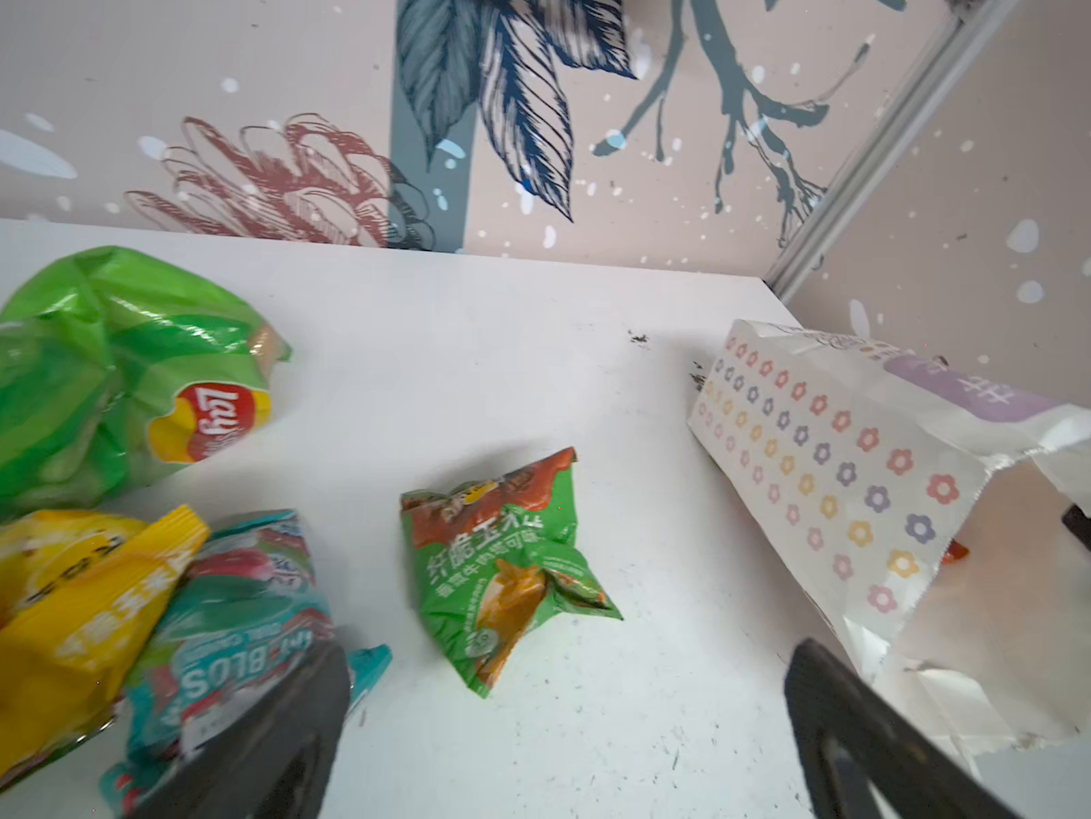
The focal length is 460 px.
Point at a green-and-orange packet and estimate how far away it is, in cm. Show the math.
Position in the image: (508, 560)
Edge pixels: (417, 603), (583, 556)
Apparent span = sqrt((583 - 417)^2 + (603 - 556)^2) = 173 px
True span ≈ 10.5 cm
Distance from the camera = focal length * true span / apparent span = 460 * 10.5 / 173 = 27.9 cm
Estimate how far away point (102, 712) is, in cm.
20.9
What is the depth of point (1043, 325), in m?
0.526
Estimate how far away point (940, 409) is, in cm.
26.1
